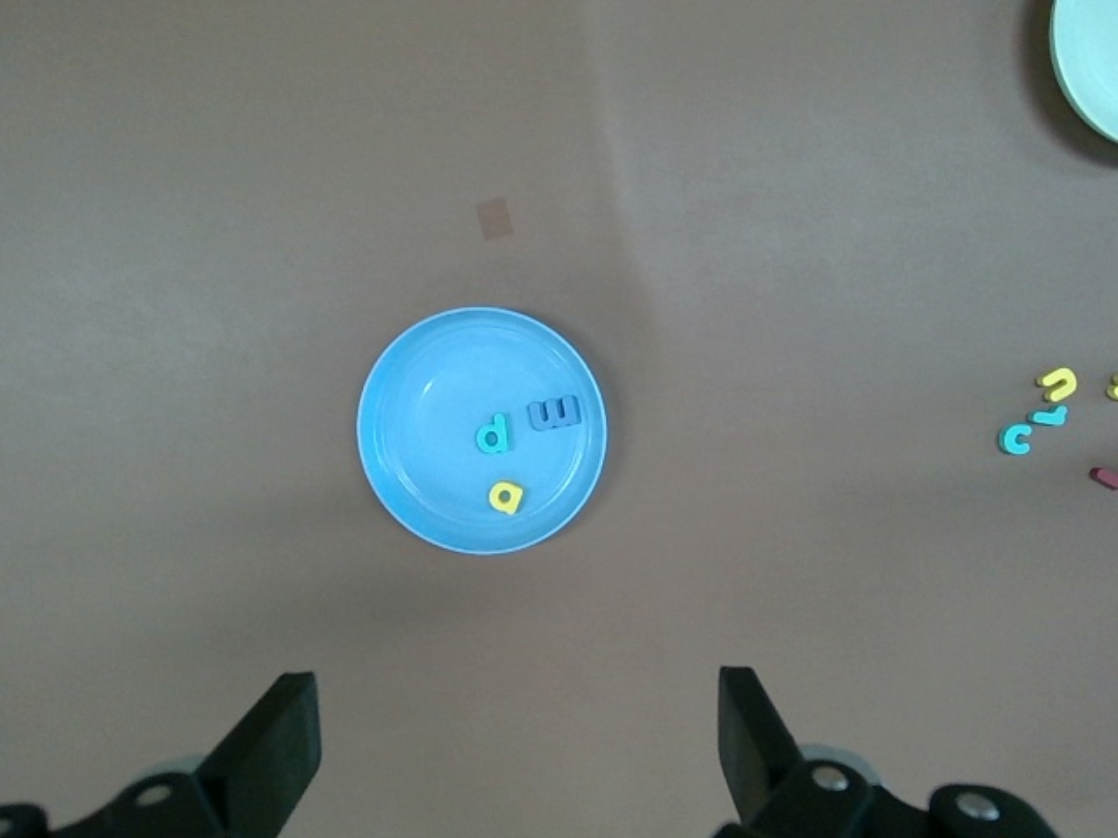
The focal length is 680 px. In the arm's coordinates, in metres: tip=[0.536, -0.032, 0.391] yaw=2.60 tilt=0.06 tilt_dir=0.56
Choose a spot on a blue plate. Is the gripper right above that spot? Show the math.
Blue plate: pixel (483, 409)
Going straight down, the gripper lands at: (565, 434)
Offset right in the image ≈ -0.066 m
Offset up in the image ≈ 0.021 m
Image right, in the arm's axes = (cos(yaw), sin(yaw)) = (cos(2.60), sin(2.60)) = (-0.857, 0.516)
Image up, in the arm's axes = (-sin(yaw), cos(yaw)) = (-0.516, -0.857)
Move = offset right × image right + offset up × image up = -0.066 × (-0.857, 0.516) + 0.021 × (-0.516, -0.857) = (0.046, -0.052) m
Goal = tip + move = (0.536, -0.032) + (0.046, -0.052) = (0.582, -0.084) m
Length of the move = √(0.046² + (-0.052)²) = 0.069 m
Lined up (within 0.02 m)? 0.069 ≥ 0.02, so no
